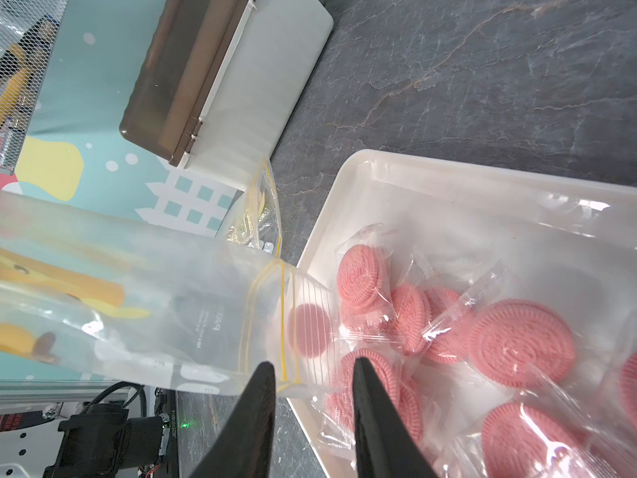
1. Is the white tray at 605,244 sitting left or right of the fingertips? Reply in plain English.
The white tray at 605,244 is positioned to the gripper's right.
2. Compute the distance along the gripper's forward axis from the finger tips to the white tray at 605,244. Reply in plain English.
Along where the gripper points, the separation between its tips and the white tray at 605,244 is 56 mm.
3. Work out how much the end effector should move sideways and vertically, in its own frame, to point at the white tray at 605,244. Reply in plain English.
The in-plane displacement from the gripper axis to the white tray at 605,244 amounts to 146 mm right and 20 mm up.
